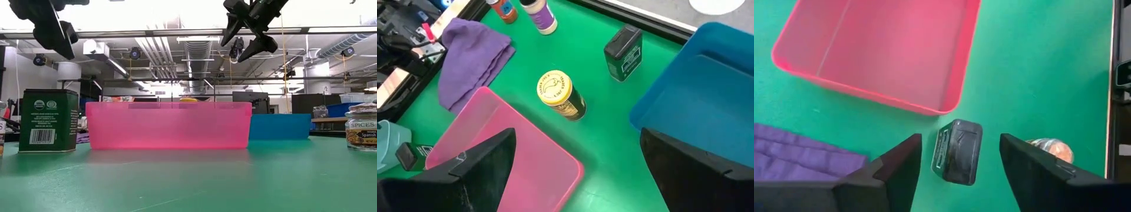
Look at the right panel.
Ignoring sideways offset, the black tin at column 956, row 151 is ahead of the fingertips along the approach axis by 2 in.
